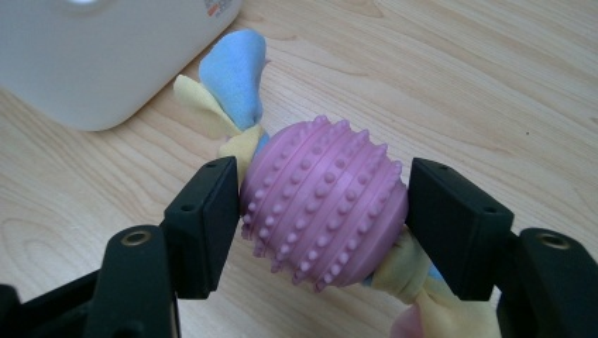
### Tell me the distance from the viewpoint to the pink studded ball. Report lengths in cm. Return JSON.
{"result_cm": 8.6}

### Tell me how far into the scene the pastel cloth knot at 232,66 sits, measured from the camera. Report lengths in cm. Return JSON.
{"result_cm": 12.1}

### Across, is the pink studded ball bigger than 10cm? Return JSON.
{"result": false}

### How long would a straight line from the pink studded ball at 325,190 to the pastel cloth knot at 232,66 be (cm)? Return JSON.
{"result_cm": 6.8}

